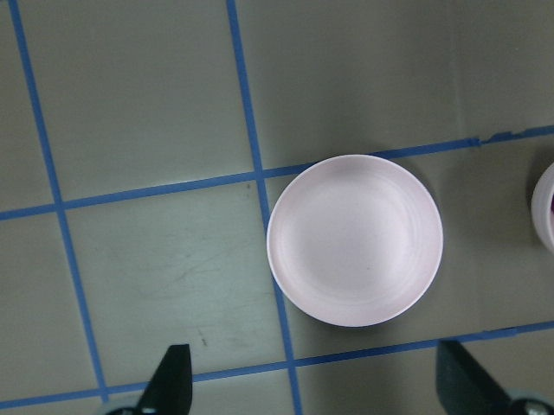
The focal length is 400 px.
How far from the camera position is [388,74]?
0.458 meters

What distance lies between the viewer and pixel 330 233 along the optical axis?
0.480m

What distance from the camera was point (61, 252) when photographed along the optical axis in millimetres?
486

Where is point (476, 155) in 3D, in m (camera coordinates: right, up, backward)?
(0.230, 0.061, -0.470)

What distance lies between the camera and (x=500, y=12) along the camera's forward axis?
1.470 feet

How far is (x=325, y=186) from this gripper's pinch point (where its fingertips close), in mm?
323

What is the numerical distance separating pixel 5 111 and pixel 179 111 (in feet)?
0.665

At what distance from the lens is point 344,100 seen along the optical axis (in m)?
0.462

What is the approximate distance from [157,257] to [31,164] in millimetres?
182

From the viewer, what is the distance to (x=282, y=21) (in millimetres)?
450

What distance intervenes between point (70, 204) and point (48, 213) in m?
0.029

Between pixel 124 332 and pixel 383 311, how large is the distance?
0.321 meters

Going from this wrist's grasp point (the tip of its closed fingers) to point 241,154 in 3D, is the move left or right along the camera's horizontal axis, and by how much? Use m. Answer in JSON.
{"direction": "left", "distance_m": 0.059}

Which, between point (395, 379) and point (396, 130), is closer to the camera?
point (396, 130)

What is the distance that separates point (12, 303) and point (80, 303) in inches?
3.33

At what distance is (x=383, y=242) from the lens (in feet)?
1.579

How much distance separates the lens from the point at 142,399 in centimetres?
11.4

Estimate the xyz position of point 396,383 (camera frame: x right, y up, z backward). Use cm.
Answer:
(14.7, -22.6, -51.1)

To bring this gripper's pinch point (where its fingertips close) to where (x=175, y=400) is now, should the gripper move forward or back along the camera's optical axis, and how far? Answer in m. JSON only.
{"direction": "back", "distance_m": 0.034}

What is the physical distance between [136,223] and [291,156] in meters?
0.202

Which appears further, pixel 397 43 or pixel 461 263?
pixel 461 263

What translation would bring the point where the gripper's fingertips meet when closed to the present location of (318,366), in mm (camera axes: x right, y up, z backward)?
(35, -144, -347)

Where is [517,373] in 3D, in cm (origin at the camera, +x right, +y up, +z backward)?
(30.2, -21.3, -50.9)

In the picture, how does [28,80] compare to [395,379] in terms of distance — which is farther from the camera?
[395,379]

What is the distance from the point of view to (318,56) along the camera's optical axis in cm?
45.5
